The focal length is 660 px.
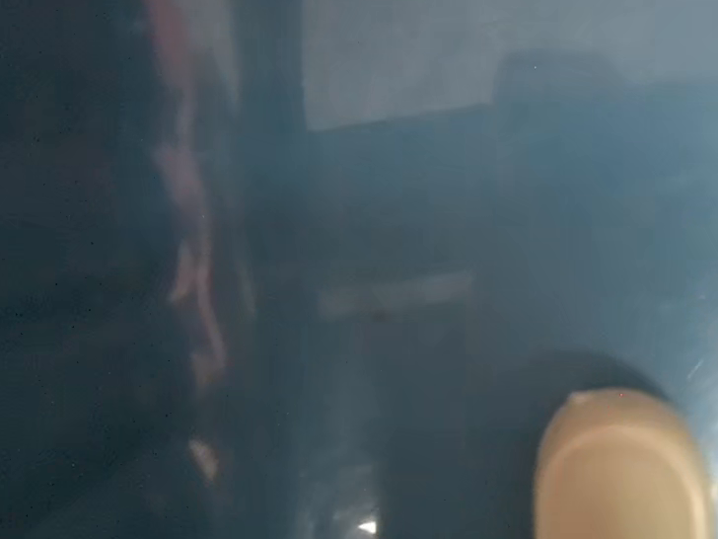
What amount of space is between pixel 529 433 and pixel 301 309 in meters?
0.030

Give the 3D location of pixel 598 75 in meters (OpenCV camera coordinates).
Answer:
(0.026, -0.020, 0.071)

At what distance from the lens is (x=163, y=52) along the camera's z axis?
0.283 feet

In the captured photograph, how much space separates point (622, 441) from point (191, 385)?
5.2 centimetres

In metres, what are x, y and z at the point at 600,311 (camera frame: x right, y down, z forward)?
(0.028, 0.004, 0.074)

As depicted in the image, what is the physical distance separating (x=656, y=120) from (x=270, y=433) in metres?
0.058

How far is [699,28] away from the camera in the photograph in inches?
2.65

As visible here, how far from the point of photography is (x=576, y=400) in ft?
0.246

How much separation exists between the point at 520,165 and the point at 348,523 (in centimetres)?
4.8

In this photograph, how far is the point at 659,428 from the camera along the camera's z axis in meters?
0.067

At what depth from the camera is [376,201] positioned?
0.081 m

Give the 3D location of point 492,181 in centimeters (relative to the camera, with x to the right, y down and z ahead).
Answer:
(1.5, -0.9, 7.6)

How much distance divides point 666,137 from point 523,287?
23 mm

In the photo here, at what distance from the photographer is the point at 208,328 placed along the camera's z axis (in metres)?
0.090

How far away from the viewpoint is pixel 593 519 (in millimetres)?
70

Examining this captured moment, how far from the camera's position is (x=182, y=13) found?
0.085m

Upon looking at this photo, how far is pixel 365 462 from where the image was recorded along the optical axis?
86 mm
